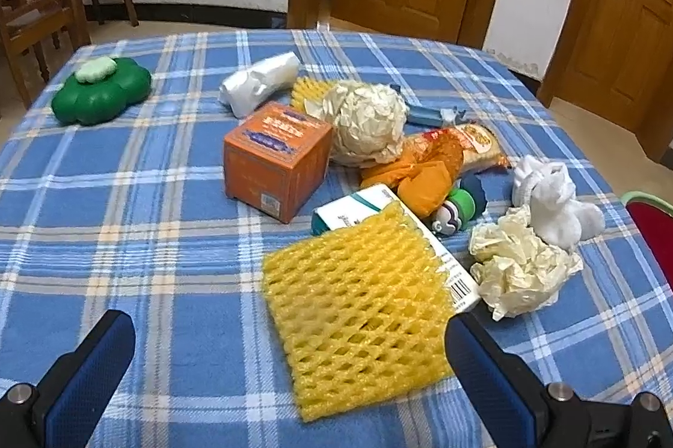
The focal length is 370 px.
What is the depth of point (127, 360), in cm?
9.9
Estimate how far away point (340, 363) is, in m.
0.137
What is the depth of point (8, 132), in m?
1.193
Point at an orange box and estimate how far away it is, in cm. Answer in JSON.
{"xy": [277, 155], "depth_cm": 18.9}
